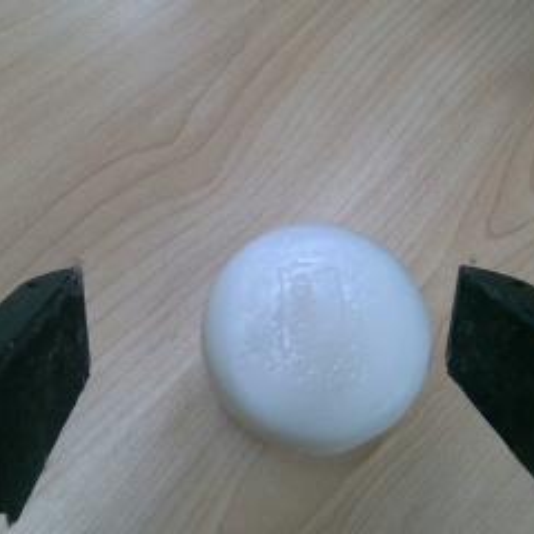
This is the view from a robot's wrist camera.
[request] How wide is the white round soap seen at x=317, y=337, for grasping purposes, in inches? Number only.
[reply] 2.4
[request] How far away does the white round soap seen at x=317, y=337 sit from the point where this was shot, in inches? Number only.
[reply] 5.1
